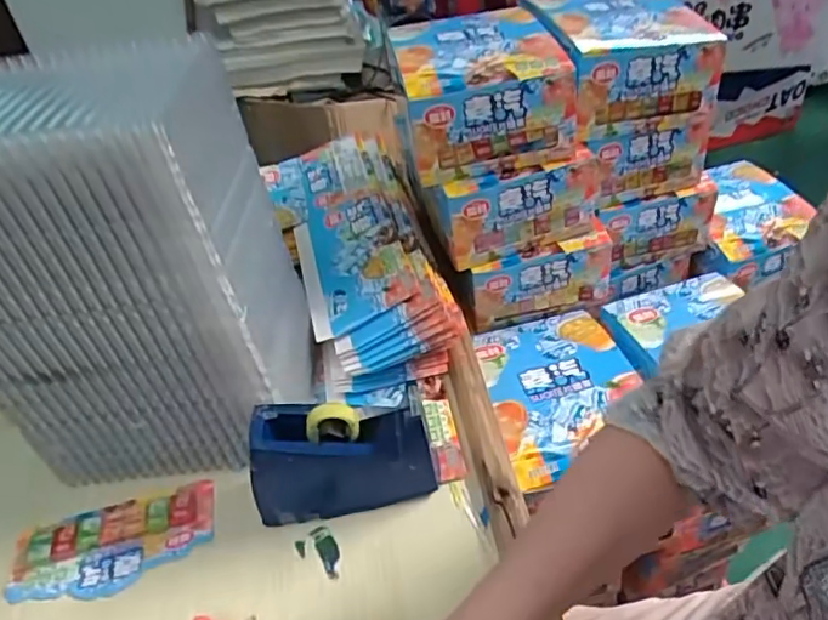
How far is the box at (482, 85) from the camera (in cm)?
67.2
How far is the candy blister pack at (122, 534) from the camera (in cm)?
51.7
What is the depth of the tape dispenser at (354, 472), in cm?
51.6
